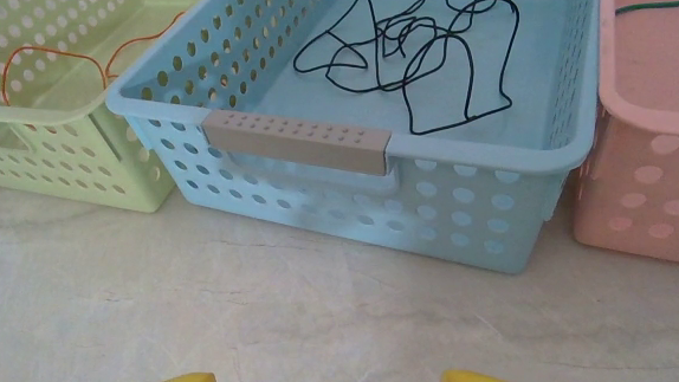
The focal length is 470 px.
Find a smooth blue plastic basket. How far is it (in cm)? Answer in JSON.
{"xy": [469, 194], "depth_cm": 17.5}
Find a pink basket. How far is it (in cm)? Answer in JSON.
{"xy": [641, 176], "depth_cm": 16.8}
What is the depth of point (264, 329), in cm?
22.1
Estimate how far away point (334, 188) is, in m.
0.208
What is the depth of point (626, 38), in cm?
30.9
